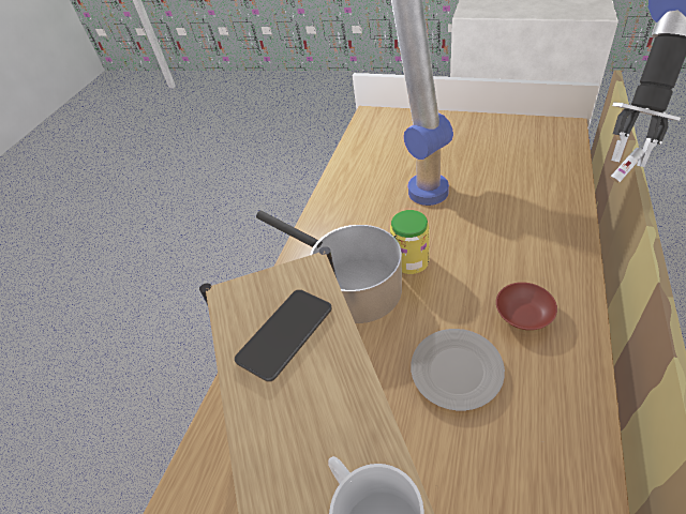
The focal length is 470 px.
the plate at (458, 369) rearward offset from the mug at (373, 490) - 42 centimetres
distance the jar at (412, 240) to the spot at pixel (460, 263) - 17 centimetres
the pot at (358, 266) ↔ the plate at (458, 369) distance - 36 centimetres
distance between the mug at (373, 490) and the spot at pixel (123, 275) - 191 centimetres
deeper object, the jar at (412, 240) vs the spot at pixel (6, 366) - the spot at pixel (6, 366)
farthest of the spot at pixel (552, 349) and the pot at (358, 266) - the pot at (358, 266)
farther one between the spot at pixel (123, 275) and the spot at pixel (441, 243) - the spot at pixel (123, 275)
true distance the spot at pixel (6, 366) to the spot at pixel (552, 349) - 193 centimetres
